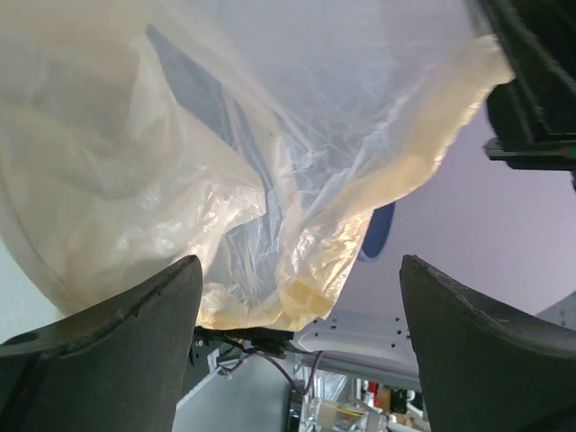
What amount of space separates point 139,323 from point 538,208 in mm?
776

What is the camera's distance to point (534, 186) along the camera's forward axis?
0.685 meters

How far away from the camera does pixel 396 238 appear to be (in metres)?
0.810

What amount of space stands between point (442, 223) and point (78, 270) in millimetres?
745

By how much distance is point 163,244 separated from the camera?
0.446 ft

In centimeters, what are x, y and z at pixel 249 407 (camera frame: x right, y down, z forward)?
(-7.4, 37.3, 75.2)

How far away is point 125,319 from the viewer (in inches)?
3.47

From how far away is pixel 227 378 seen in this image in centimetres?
67.4

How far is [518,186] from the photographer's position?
0.695 m

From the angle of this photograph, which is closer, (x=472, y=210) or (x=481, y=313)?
(x=481, y=313)

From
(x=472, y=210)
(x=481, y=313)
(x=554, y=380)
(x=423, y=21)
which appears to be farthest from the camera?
(x=472, y=210)

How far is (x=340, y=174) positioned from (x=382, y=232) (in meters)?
0.356

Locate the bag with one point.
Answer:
(191, 162)

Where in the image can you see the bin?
(378,232)

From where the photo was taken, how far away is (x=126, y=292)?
10.6 centimetres

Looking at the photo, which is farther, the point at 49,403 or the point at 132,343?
the point at 132,343

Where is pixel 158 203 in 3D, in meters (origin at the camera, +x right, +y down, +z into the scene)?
(-0.044, -0.004, 0.133)

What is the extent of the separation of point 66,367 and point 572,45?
0.190 m

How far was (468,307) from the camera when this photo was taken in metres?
0.090
